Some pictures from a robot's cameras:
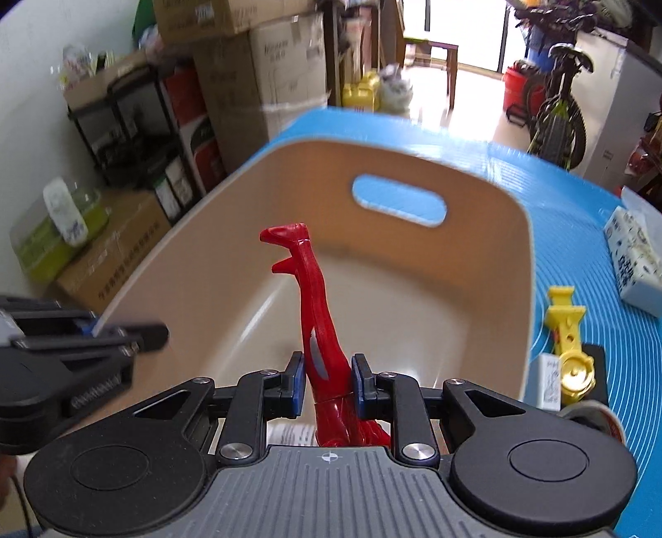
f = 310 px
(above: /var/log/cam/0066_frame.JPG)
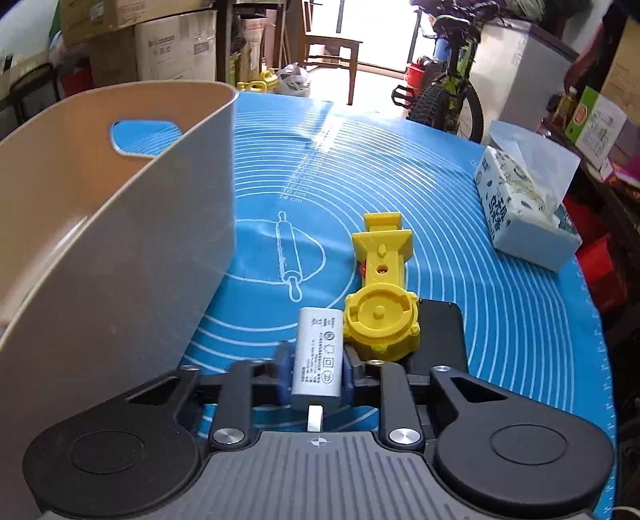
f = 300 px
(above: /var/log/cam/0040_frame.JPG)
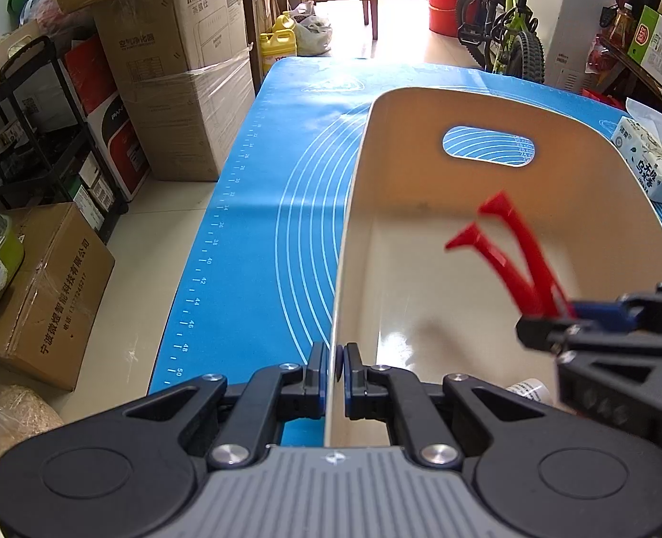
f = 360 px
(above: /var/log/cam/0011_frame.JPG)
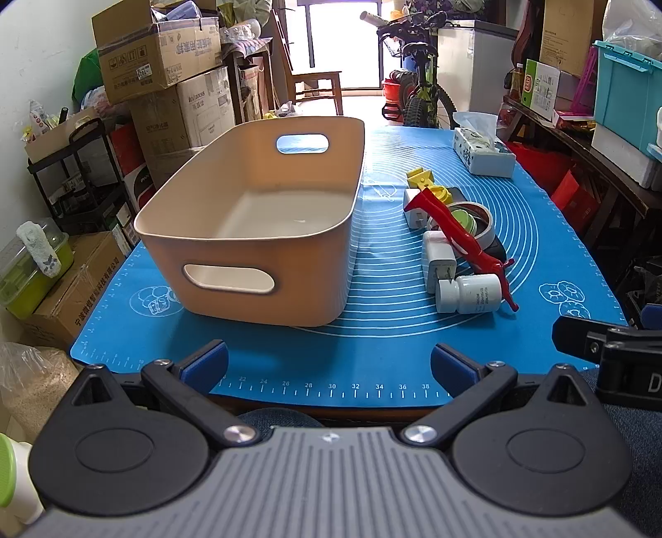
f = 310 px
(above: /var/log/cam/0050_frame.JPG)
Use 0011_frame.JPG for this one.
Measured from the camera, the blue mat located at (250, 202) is 32.4cm away.
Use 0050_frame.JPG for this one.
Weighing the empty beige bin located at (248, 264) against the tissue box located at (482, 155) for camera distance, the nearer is the empty beige bin.
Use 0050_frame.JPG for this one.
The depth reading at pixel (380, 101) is 265.5cm.
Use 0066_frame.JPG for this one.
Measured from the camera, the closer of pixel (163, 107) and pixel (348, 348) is pixel (348, 348).
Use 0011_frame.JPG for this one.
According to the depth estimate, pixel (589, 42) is 91.8cm from the camera.
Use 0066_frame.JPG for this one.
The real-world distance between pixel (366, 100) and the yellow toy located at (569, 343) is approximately 134.3cm.
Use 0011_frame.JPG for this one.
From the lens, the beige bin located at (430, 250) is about 28.8cm away.
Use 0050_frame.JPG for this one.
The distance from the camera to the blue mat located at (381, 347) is 27.1cm.
